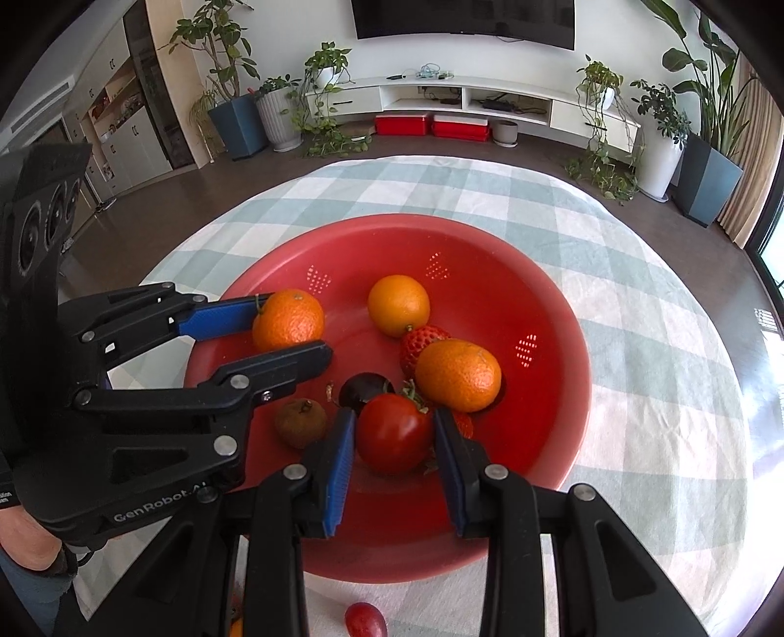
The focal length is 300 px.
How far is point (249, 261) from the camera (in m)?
0.264
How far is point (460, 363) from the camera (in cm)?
12.0
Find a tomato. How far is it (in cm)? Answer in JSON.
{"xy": [393, 432], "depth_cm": 11.0}
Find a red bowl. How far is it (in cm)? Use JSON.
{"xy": [491, 295], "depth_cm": 16.9}
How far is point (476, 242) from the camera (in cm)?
16.7
